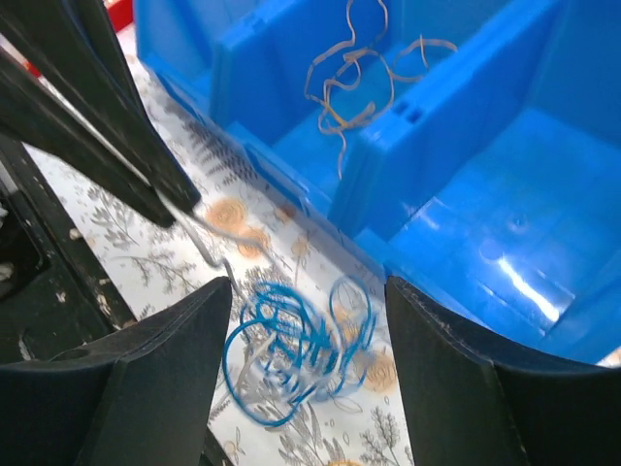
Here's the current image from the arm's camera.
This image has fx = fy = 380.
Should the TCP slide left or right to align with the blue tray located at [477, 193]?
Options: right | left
right
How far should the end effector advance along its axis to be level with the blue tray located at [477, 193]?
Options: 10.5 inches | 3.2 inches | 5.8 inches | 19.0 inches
5.8 inches
